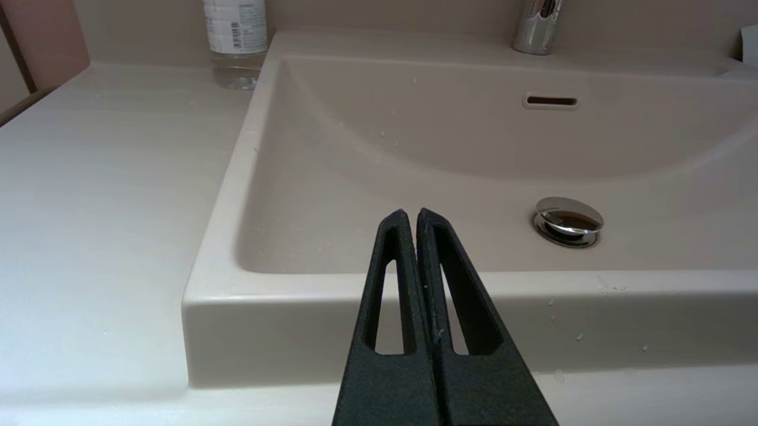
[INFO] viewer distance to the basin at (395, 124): 48.1 cm.
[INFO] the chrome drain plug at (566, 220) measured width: 6.5 cm.
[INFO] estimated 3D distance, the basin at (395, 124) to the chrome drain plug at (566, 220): 20.9 cm.
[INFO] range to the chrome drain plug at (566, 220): 44.2 cm.
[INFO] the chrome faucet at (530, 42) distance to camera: 51.7 cm.
